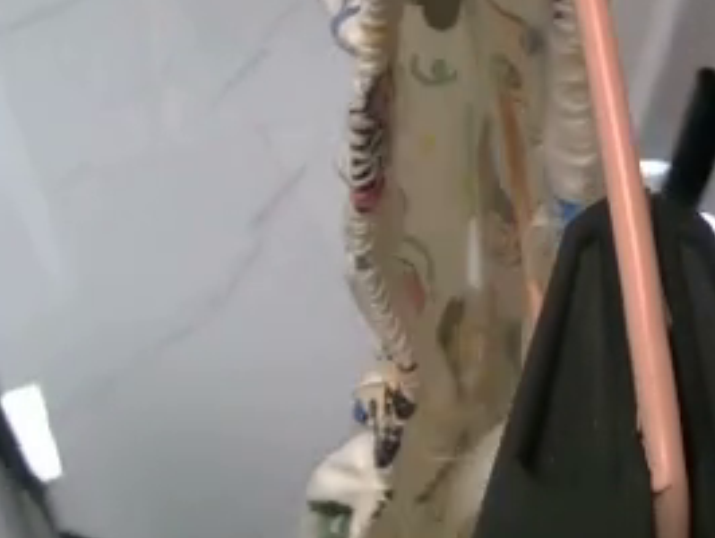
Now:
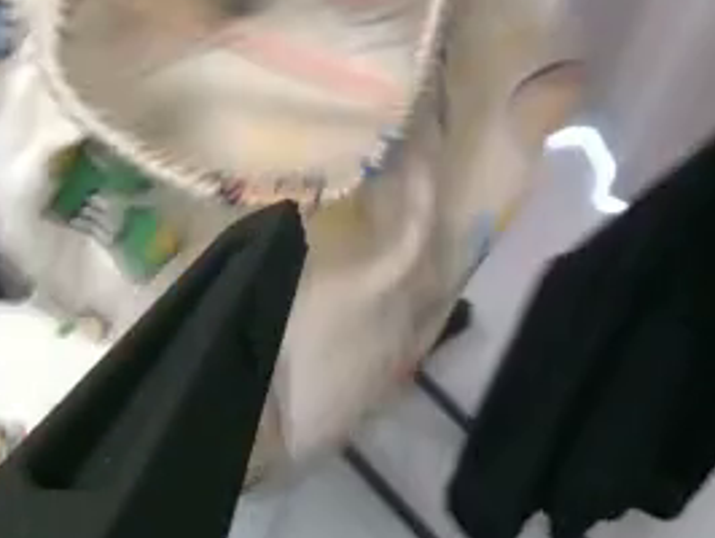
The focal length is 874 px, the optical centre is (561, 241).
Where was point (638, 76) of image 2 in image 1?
out of view
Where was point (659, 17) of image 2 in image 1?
out of view
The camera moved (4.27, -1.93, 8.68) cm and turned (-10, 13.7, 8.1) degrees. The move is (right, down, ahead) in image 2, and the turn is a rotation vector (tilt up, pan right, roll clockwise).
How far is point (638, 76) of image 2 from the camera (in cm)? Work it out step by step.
Match in image 1: out of view, so can't triangulate
Depth ~ 129.9 cm
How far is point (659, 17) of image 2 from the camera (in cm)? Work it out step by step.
Match in image 1: out of view, so can't triangulate
Depth ~ 122.0 cm
